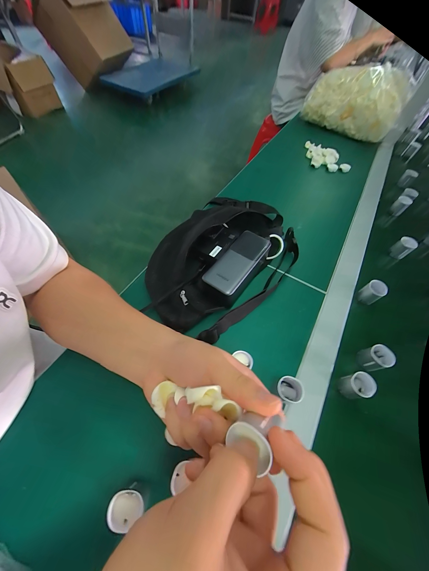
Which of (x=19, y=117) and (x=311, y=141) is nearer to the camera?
(x=311, y=141)

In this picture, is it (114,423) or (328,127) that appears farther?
(328,127)

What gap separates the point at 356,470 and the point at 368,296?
25.2 cm

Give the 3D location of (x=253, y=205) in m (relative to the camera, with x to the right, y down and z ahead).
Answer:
(0.082, -0.170, 0.445)

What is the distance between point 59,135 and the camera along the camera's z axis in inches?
70.59

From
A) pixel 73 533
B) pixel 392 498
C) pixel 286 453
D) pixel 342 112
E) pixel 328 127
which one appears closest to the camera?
pixel 286 453

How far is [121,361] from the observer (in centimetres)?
22.2

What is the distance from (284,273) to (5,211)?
389 mm

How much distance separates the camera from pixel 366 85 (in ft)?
1.985

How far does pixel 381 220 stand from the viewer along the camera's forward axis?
53.9 cm

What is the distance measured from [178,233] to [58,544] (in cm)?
40.2

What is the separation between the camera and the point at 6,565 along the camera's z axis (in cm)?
19.0

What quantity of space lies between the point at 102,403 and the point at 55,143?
7.855ft

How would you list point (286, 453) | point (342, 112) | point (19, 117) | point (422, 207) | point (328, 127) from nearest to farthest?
point (286, 453) < point (422, 207) < point (342, 112) < point (328, 127) < point (19, 117)

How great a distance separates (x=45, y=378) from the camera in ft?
0.889

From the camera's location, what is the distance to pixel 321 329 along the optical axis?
1.099 ft

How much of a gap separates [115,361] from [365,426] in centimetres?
34.2

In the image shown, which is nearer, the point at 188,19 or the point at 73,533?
the point at 73,533

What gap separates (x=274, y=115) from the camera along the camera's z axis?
3.891ft

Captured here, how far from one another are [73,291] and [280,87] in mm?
1345

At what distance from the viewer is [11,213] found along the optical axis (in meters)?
0.231

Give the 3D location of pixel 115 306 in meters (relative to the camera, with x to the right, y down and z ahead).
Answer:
(-0.124, 0.027, 0.264)

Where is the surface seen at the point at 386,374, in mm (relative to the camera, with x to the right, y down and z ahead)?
(268, 138, 330)
